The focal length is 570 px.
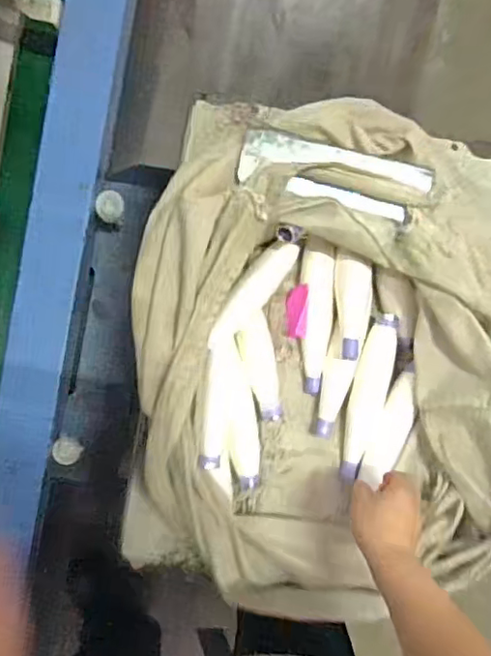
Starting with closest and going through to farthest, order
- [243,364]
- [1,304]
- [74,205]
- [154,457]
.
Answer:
1. [154,457]
2. [243,364]
3. [74,205]
4. [1,304]

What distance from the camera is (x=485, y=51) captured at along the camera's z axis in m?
1.32

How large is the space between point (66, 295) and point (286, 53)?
733 mm

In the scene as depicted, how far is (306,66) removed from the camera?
1.33m

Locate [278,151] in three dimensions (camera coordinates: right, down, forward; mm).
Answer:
(31, -179, 630)

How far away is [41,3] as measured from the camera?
3.170 ft

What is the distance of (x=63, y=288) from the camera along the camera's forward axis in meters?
0.95

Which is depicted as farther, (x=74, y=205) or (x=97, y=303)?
(x=97, y=303)

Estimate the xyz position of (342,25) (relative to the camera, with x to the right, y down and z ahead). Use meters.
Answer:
(0.195, -0.623, 1.326)

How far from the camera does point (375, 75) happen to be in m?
1.35

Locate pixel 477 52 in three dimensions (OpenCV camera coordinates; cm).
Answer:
(46.9, -55.4, 132.7)

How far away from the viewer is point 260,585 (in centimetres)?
63.8

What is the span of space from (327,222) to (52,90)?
607mm

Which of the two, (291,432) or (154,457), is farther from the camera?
(291,432)

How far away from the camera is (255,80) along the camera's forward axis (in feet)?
4.25

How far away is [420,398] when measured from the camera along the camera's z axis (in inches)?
27.01

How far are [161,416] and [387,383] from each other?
281mm

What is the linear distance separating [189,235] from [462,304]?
0.29m

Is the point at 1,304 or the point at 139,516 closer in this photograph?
the point at 139,516

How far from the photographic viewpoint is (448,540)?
70.1cm

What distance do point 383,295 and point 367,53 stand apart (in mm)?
834

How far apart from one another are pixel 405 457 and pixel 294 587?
0.21 m

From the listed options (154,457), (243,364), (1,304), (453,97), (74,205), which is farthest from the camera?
(453,97)
